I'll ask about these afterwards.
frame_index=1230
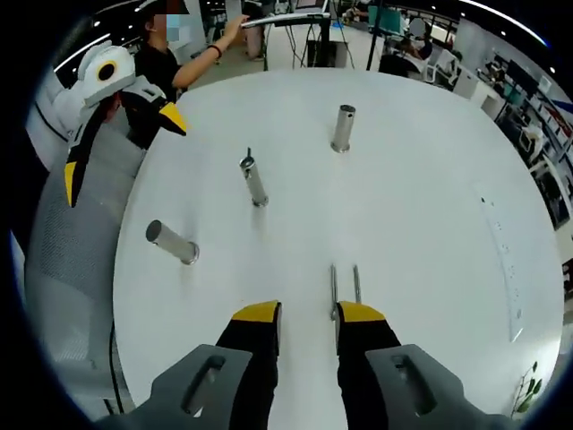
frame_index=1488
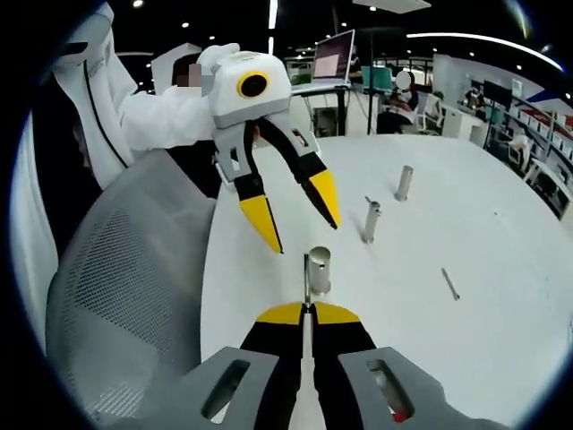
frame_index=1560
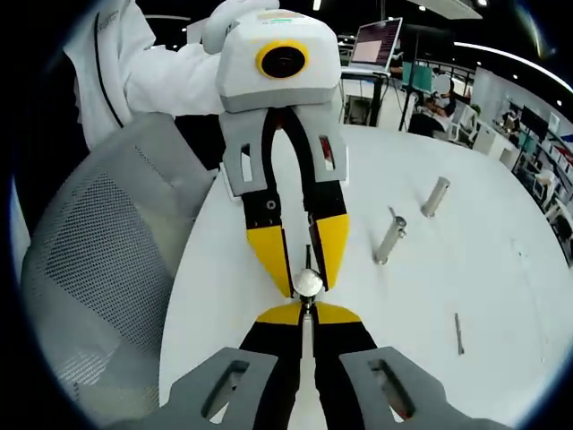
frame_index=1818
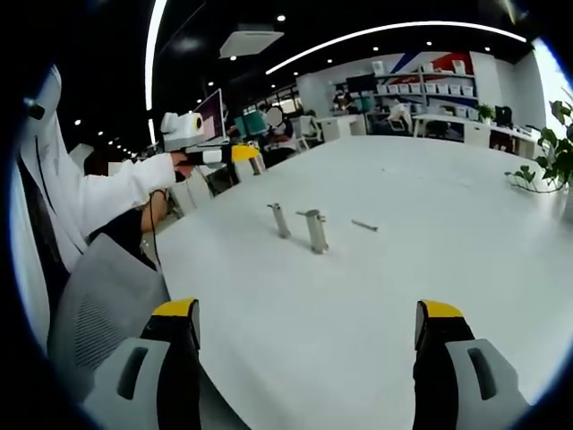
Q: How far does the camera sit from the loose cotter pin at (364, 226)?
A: Roughly 30.3cm.
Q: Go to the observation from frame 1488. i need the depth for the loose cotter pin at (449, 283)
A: 17.9cm, roughly.
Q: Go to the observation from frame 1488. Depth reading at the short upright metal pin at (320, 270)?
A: Looks like 16.7cm.
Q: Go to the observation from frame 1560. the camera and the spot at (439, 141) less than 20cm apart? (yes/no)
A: no
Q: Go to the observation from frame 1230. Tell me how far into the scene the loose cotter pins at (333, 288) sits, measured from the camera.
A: Somewhere near 16.1cm.
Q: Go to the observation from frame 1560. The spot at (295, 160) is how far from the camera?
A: It's about 34.0cm away.
